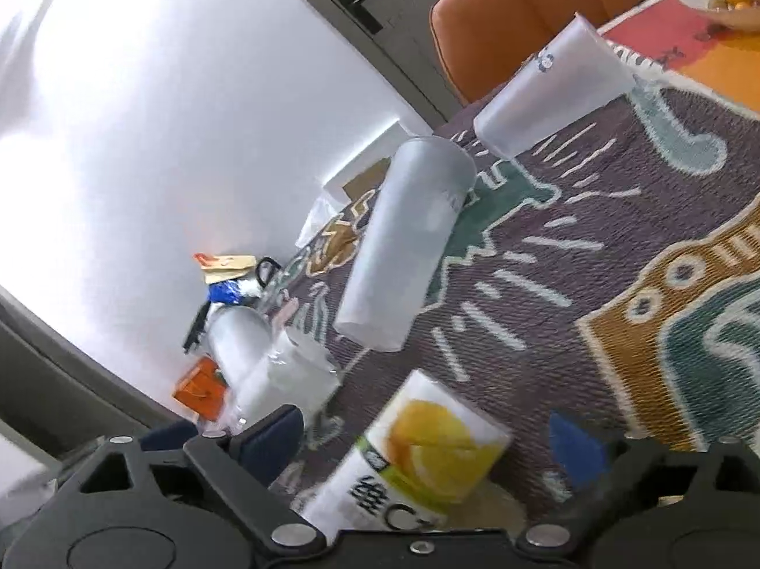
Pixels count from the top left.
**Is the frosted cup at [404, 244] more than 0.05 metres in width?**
Yes.

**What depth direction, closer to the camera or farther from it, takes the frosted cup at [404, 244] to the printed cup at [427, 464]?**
Closer.

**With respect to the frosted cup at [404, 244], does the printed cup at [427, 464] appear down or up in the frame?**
Down.

